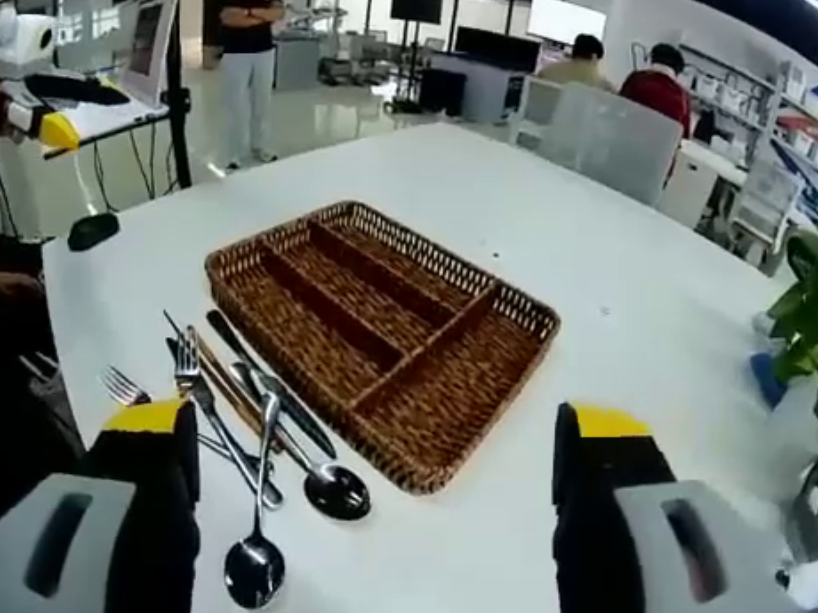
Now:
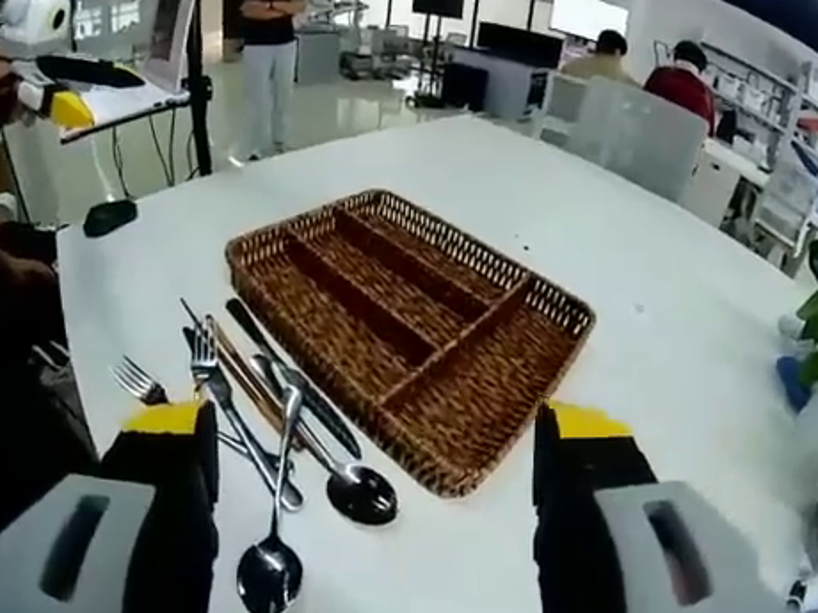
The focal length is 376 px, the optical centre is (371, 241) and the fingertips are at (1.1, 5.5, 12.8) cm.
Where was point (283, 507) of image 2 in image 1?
[264, 506]
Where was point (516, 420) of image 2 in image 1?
[481, 420]
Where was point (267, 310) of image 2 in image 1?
[245, 320]
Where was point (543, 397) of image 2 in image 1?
[507, 398]
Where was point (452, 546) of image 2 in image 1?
[423, 540]
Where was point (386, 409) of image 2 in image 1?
[357, 412]
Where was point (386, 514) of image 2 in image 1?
[359, 509]
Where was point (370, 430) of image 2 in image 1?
[343, 432]
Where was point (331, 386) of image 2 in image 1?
[306, 391]
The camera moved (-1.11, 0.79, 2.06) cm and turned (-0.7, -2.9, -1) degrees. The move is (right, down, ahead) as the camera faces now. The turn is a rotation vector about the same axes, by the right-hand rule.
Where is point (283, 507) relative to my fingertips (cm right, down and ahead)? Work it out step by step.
Same point in image 1: (264, 506)
Lens distortion: too large to triangulate
Estimated depth ≈ 22.7 cm
Right of the camera ≈ -6.8 cm
Down from the camera ≈ 20.3 cm
Offset = (right, down, depth) - fingertips = (-6.8, 20.3, 22.7) - (1.1, 5.5, 12.8) = (-7.9, 14.8, 9.9) cm
Would the fingertips close on that exact spot? no
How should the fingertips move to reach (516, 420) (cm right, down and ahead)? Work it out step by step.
Same point in image 1: (481, 420)
Lens distortion: too large to triangulate
Estimated depth ≈ 29.8 cm
Right of the camera ≈ 13.3 cm
Down from the camera ≈ 16.4 cm
Offset = (right, down, depth) - fingertips = (13.3, 16.4, 29.8) - (1.1, 5.5, 12.8) = (12.2, 10.9, 17.0) cm
Would the fingertips close on that exact spot? no
